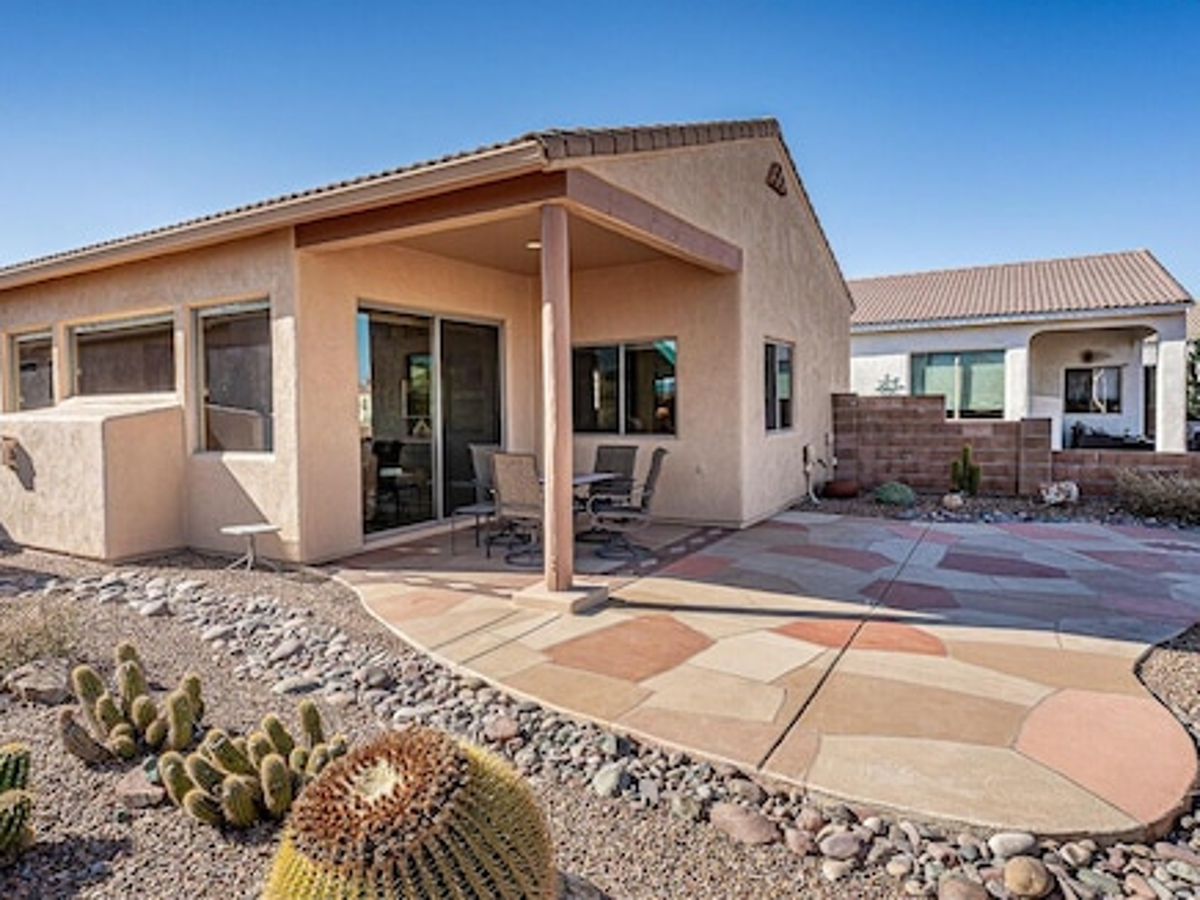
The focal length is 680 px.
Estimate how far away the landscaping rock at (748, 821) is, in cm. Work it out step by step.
Edges: (708, 814), (780, 838)
True size ≈ 31.8 cm
Apparent size = √((780 - 708)² + (838 - 814)²) = 76 px
Distance = focal length × true size / apparent size = 680 × 31.8 / 76 = 284.5 cm
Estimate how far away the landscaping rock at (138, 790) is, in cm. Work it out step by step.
Edges: (114, 791), (166, 791)
True size ≈ 22.7 cm
Apparent size = 166 - 114 = 52 px
Distance = focal length × true size / apparent size = 680 × 22.7 / 52 = 296.8 cm
